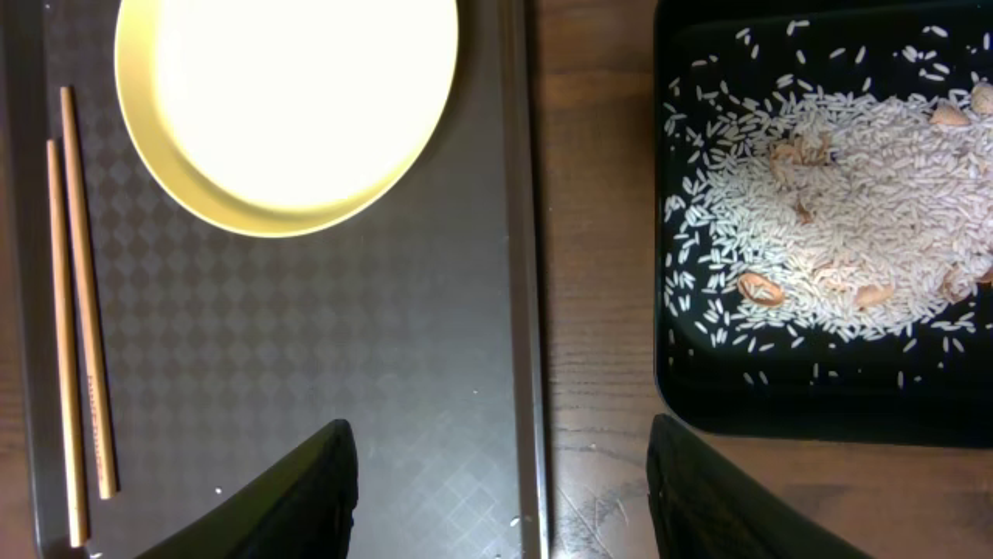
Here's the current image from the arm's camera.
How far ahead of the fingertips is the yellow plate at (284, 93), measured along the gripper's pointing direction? 8.1 inches
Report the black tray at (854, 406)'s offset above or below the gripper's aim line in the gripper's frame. down 2.8 inches
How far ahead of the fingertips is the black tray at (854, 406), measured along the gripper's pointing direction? 4.1 inches
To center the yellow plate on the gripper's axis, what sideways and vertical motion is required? left 4.3 inches and up 1.9 inches
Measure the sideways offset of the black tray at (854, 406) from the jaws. right 6.2 inches
